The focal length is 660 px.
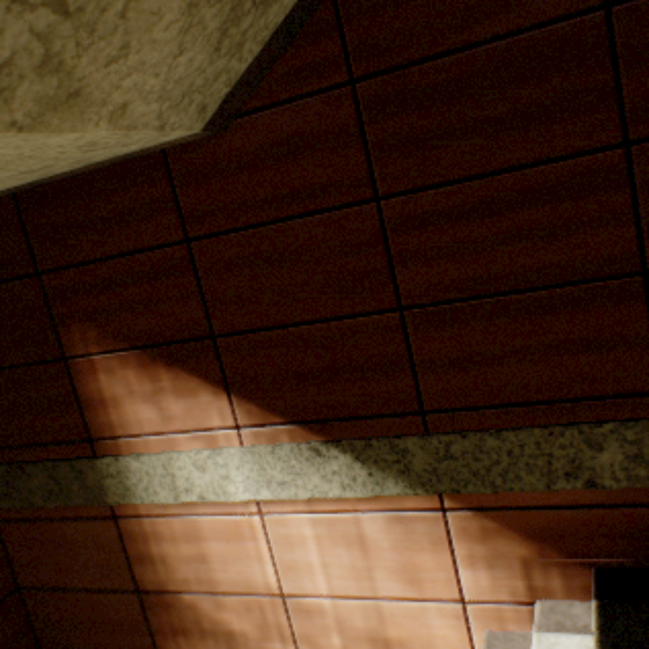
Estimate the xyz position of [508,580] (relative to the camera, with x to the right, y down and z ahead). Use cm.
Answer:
(87, 121, 313)

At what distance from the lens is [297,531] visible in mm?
3490

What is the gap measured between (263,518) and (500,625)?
4.27 ft

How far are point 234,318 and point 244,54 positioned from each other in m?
1.26

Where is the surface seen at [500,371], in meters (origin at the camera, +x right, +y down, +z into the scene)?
(0.77, 0.20, 2.86)

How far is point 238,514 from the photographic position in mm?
3605

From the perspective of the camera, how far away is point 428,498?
316 centimetres

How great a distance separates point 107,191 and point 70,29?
5.47 ft

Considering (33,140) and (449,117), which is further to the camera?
(449,117)

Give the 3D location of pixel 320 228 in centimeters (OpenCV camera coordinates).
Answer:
(-2, -44, 298)

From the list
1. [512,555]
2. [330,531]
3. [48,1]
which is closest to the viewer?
[48,1]

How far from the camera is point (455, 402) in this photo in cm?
298

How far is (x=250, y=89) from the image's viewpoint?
2856 millimetres

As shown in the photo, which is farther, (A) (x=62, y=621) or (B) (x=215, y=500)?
(A) (x=62, y=621)

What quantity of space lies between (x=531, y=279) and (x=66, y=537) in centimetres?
324

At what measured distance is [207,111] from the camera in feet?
8.92

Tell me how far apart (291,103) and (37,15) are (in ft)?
4.59

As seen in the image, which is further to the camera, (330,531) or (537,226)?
(330,531)

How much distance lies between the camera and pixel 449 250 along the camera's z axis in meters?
2.80

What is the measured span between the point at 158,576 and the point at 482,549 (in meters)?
1.97

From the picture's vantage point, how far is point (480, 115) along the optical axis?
8.56 feet

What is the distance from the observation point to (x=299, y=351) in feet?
10.5

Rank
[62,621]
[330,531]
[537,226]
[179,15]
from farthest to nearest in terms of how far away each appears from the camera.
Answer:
[62,621] > [330,531] > [537,226] > [179,15]
